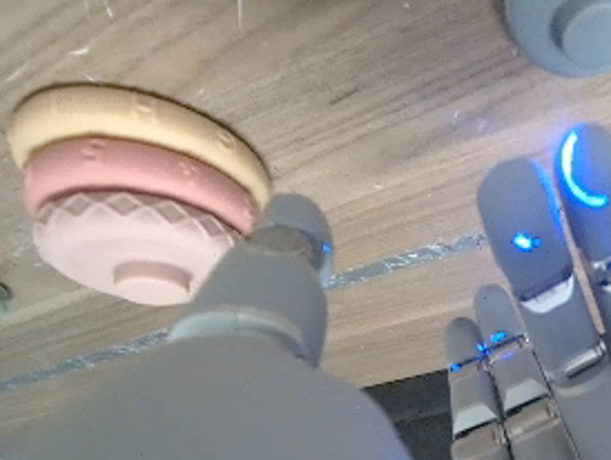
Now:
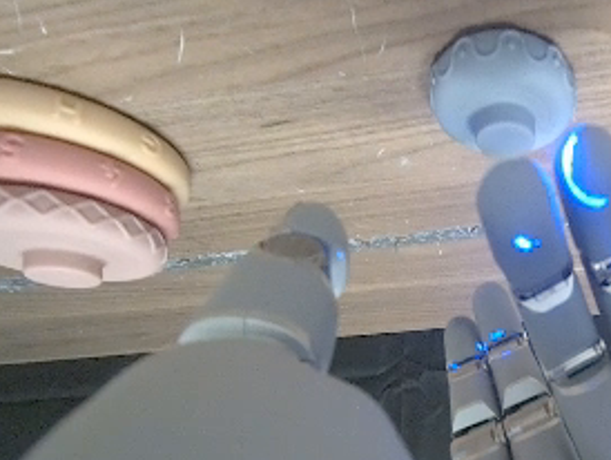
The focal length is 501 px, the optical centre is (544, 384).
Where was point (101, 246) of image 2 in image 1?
[184, 253]
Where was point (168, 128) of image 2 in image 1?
[242, 124]
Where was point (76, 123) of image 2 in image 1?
[153, 122]
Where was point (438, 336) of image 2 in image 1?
hidden
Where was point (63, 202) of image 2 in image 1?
[143, 202]
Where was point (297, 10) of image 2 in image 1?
out of view
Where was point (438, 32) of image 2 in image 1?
out of view
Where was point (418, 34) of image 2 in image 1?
out of view
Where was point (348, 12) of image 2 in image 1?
out of view
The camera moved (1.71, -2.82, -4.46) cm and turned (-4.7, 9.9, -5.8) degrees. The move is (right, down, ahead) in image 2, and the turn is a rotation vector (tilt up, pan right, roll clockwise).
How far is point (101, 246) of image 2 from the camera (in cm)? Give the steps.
In image 1: (184, 253)
Lens distortion: small, but non-square pixels can throw off triangulation
Estimated depth ≈ 21.8 cm
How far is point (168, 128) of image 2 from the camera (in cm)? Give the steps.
In image 1: (242, 124)
Lens distortion: small, but non-square pixels can throw off triangulation
Estimated depth ≈ 22.8 cm
